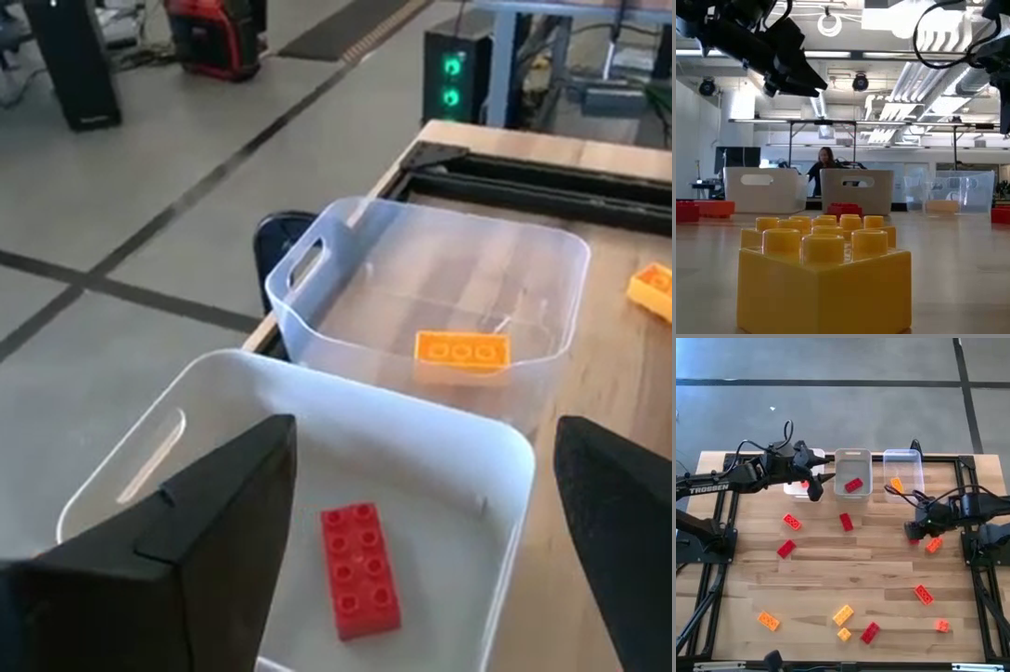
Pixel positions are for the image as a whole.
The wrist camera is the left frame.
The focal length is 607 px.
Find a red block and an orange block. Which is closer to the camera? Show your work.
Red block: at (360, 571), depth ≈ 30.1 cm
Orange block: at (461, 349), depth ≈ 41.0 cm
Compare the depths: 30.1 < 41.0
Answer: red block
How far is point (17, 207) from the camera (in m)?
2.330
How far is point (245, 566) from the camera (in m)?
0.076
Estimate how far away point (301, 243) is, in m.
0.423
